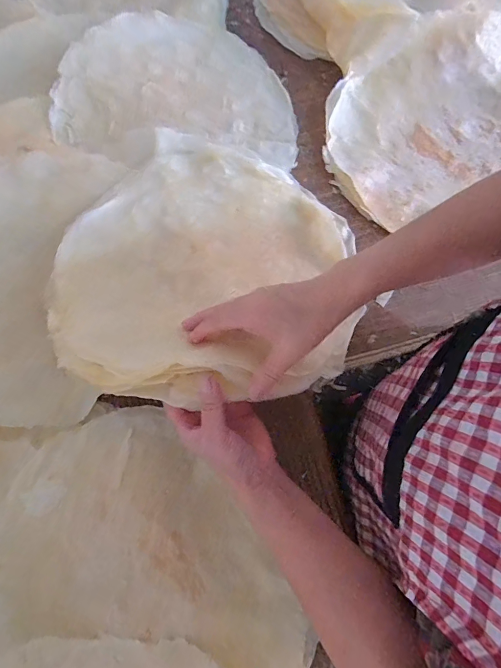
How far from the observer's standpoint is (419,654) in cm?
25.9

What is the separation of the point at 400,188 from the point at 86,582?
1.971 feet

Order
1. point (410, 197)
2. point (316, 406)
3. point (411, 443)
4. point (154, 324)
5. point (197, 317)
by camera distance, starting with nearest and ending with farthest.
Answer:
1. point (411, 443)
2. point (197, 317)
3. point (154, 324)
4. point (316, 406)
5. point (410, 197)

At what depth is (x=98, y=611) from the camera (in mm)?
375

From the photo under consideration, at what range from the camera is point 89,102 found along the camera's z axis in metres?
0.54

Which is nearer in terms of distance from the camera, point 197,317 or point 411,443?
point 411,443

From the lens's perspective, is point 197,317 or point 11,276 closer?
point 197,317

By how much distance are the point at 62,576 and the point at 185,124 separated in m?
0.58

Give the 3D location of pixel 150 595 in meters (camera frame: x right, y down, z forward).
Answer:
(-0.099, 0.259, 0.373)

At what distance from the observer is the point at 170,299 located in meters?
0.44

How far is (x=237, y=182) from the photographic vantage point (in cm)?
50.1

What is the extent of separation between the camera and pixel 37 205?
51.2cm

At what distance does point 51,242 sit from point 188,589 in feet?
1.48

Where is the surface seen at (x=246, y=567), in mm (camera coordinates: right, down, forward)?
(-4, 242, 391)

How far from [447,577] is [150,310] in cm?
34.8

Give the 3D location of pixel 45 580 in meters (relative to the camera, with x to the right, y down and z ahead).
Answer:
(-0.210, 0.252, 0.386)

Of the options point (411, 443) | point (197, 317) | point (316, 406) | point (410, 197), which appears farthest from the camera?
point (410, 197)

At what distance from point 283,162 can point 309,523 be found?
45.9 cm

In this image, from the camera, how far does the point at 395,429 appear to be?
1.051 ft

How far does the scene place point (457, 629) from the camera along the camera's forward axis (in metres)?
0.21

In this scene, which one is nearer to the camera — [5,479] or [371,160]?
[5,479]

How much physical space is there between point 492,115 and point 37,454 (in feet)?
2.45

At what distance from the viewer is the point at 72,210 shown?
20.11 inches
